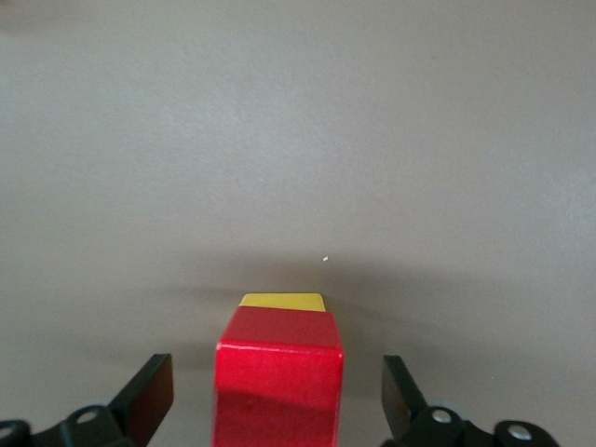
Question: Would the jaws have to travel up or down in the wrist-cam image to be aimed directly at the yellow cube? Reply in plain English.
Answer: Looks like up.

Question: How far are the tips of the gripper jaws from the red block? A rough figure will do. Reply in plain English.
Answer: 0.02 m, roughly.

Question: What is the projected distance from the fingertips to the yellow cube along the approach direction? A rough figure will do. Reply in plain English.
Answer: Around 0.05 m forward.

